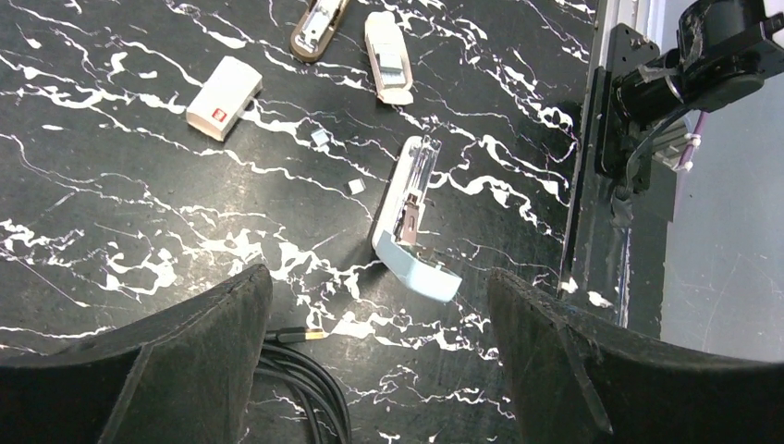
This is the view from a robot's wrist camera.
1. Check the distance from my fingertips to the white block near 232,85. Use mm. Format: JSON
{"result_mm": 205}
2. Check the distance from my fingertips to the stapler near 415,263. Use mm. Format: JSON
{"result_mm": 61}
